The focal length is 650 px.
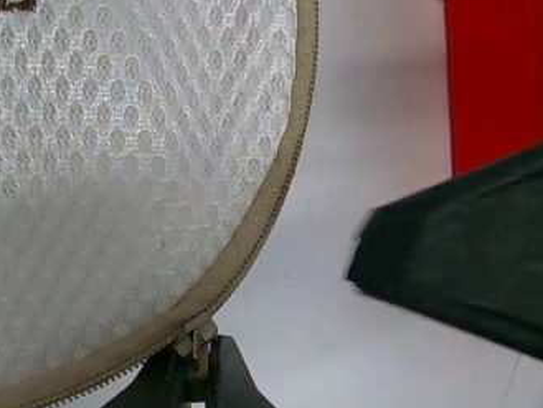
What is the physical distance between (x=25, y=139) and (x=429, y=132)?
32.0 centimetres

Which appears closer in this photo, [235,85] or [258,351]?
[235,85]

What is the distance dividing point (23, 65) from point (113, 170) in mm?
27

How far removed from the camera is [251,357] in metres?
0.321

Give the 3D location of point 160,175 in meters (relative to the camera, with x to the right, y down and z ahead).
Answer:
(-0.023, -0.006, 0.133)

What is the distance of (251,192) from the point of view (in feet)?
0.450

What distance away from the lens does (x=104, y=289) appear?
130 millimetres

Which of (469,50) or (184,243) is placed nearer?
(184,243)

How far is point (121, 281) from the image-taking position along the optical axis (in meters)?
0.131

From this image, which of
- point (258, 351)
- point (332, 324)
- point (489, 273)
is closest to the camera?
point (489, 273)

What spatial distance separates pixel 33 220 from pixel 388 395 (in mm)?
305

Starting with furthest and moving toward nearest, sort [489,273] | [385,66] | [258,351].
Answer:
[385,66] → [258,351] → [489,273]

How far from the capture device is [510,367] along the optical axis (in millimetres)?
472

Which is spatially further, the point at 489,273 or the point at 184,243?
the point at 184,243

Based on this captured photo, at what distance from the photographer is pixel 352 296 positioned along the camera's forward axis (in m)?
0.367

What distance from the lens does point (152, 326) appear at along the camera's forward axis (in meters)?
0.130

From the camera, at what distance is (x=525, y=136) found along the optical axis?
376mm

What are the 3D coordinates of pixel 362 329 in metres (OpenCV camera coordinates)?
(0.052, 0.073, 0.371)

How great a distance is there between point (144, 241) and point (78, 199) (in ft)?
0.052

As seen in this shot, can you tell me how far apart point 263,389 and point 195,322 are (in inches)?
8.15

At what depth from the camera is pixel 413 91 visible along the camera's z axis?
40.1 cm

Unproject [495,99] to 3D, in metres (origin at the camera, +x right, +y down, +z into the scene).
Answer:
(0.130, -0.060, 0.392)

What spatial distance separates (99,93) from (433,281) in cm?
7.6
